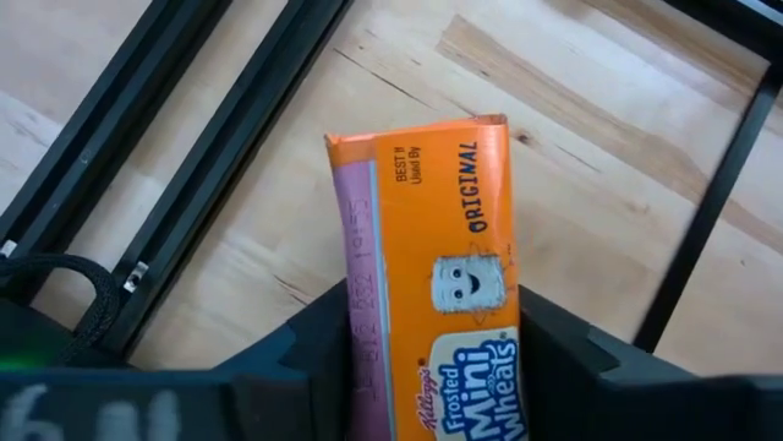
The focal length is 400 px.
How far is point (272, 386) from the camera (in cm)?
4.4
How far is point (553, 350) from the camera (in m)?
0.069
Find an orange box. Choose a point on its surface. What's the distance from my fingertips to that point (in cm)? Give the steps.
Where the fingertips would meet: pixel (430, 293), depth ≈ 11.0 cm
Orange box: pixel (422, 177), depth ≈ 7.4 cm
Ahead = object depth - fingertip depth = 7.4 - 11.0 = -3.6 cm
Right of the fingertips ≈ -0.5 cm
Down from the fingertips ≈ -2.8 cm
Total distance = sqrt(ahead^2 + right^2 + down^2) = sqrt((-3.6)^2 + (-0.5)^2 + (-2.8)^2) = 4.6 cm
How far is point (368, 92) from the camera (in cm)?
21.0
